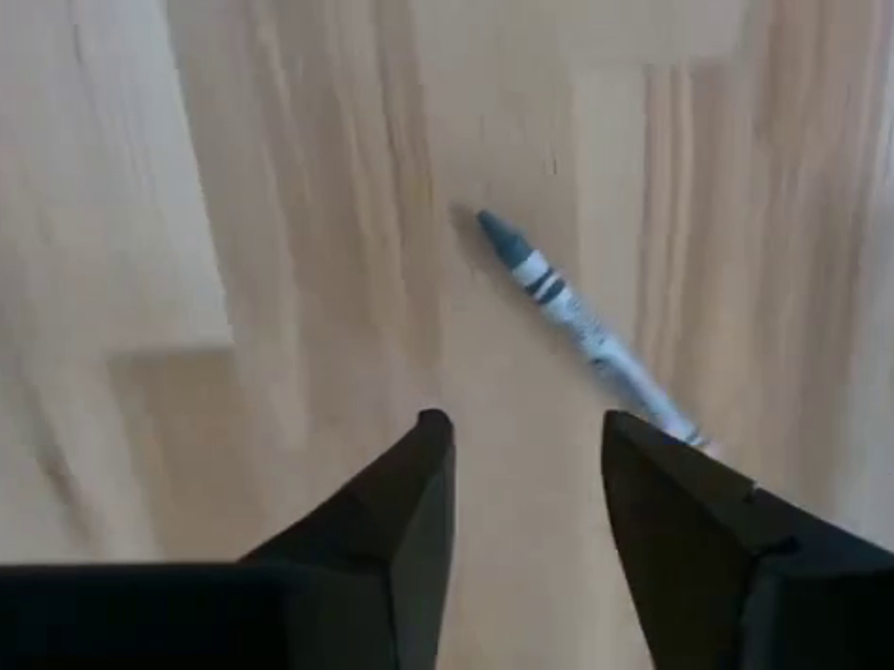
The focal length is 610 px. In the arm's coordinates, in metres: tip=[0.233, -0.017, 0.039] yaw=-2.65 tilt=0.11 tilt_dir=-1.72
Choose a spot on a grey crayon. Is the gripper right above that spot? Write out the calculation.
Grey crayon: at (590, 333)
Where the gripper would land: (507, 349)
Error right in the image ~ 0.022 m
Error up in the image ~ 0.004 m
Image right, in the arm's axes = (cos(yaw), sin(yaw)) = (cos(-2.65), sin(-2.65)) = (-0.882, -0.472)
Image up, in the arm's axes = (-sin(yaw), cos(yaw)) = (0.472, -0.882)
Move = error right * image right + error up * image up = 0.022 * (-0.882, -0.472) + 0.004 * (0.472, -0.882) = (-0.018, -0.014) m
Goal = tip + move = (0.233, -0.017) + (-0.018, -0.014) = (0.215, -0.031) m
Distance to move = sqrt((-0.018)**2 + (-0.014)**2) = 0.023 m
Lined up (within 0.02 m)? 0.023 >= 0.02, so no
